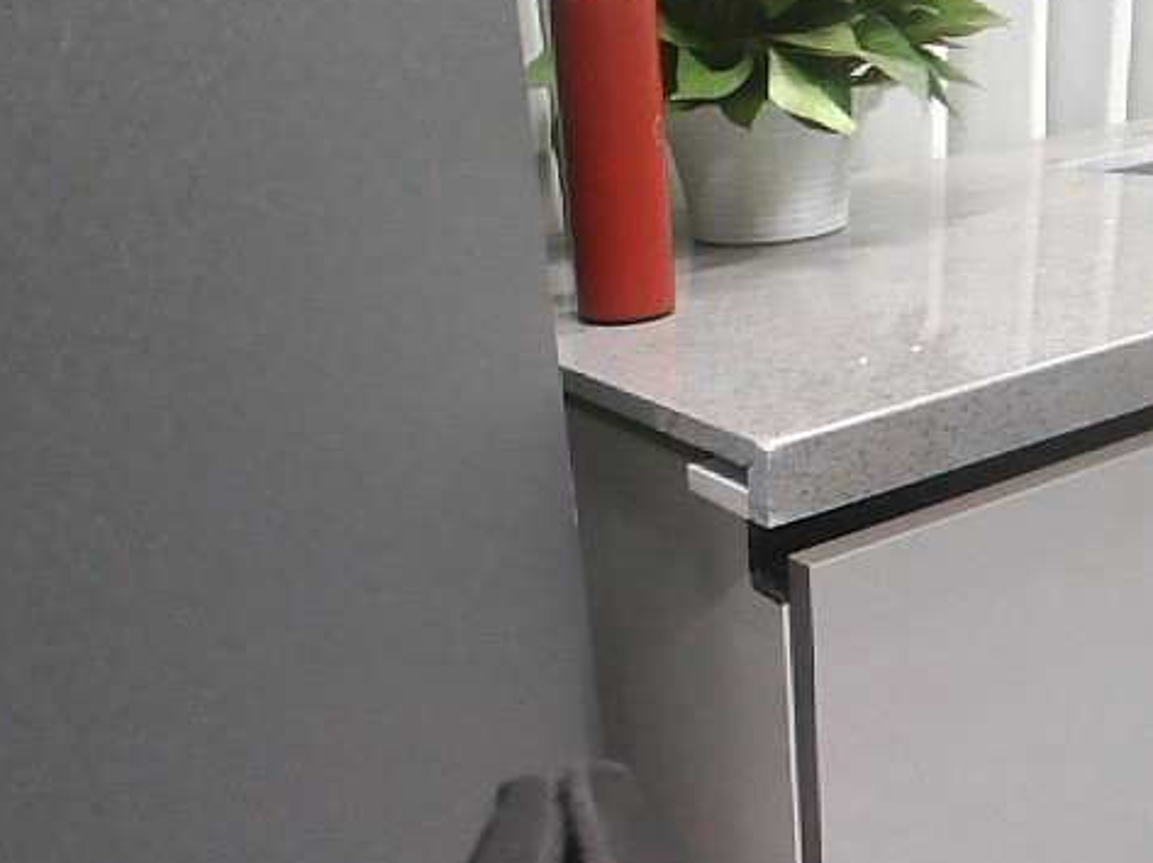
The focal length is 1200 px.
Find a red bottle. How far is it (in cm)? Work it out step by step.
Pixel: (615, 171)
Opposite edges: (563, 145), (663, 138)
Span in pixels = √((663 − 563)² + (145 − 138)²) = 100 px
Actual span ≈ 6.6 cm
Depth = focal length × actual span / span in pixels = 1200 × 6.6 / 100 = 79.2 cm
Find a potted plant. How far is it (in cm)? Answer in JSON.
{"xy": [766, 176], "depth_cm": 97.6}
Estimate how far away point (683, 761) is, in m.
0.79
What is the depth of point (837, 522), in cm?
66.3
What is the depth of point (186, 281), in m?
0.41
